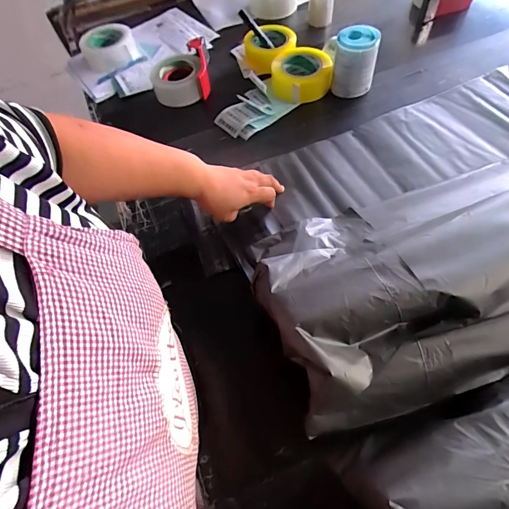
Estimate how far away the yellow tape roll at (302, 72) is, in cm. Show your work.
Endpoints: (271, 75), (332, 75)
Real size ~ 12.9 cm
Size in pixels = 332 - 271 = 61 px
Focal length ~ 360 px
Depth = focal length * real size / size in pixels = 360 * 12.9 / 61 = 76.1 cm
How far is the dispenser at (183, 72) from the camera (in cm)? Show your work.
Endpoints: (190, 40), (189, 105)
Real size ~ 14.3 cm
Size in pixels = sqrt((190 - 189)**2 + (105 - 40)**2) = 65 px
Depth = focal length * real size / size in pixels = 360 * 14.3 / 65 = 79.2 cm
